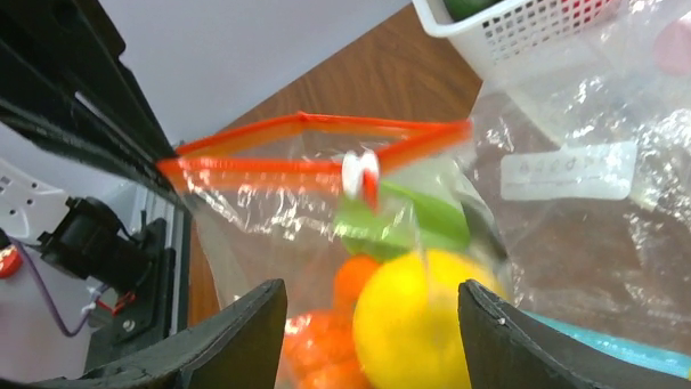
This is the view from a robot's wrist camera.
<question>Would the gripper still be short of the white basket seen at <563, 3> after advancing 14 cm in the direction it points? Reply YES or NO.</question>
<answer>YES</answer>
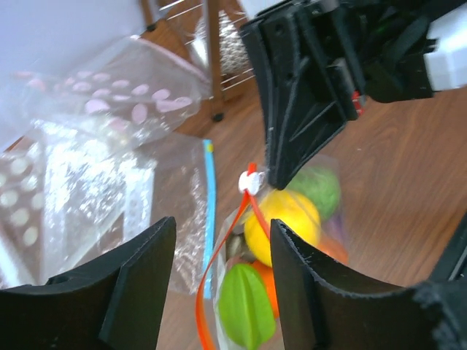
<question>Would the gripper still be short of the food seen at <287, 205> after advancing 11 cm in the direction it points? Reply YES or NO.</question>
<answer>NO</answer>
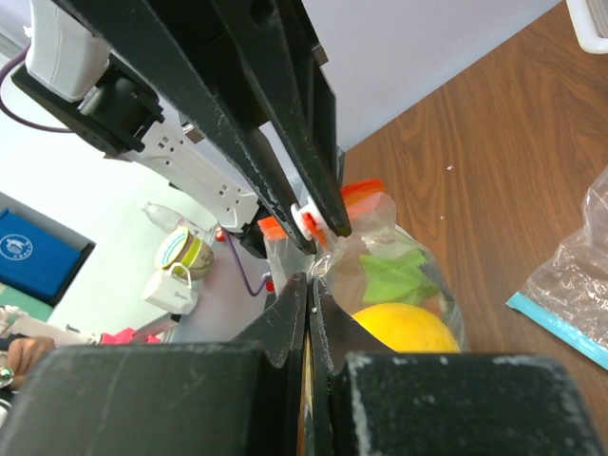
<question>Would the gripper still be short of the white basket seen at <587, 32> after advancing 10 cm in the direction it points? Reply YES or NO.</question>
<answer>YES</answer>
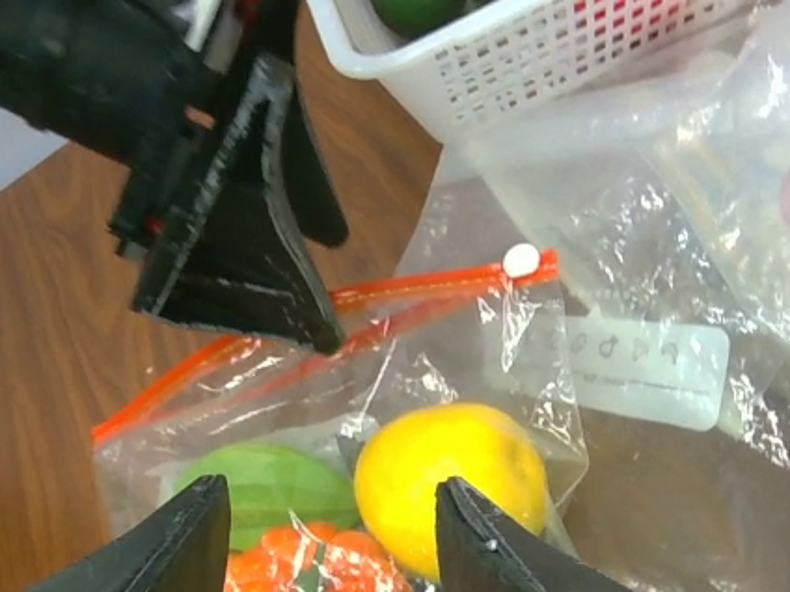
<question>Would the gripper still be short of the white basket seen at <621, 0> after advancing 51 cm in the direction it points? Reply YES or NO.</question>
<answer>NO</answer>
